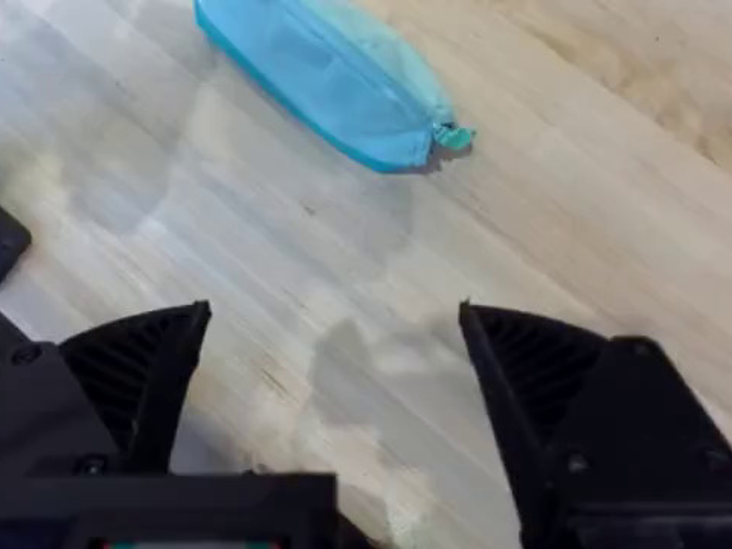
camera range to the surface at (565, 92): 43.2 centimetres
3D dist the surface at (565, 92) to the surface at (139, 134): 34.5 centimetres
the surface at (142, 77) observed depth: 46.3 centimetres
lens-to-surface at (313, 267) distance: 44.7 centimetres
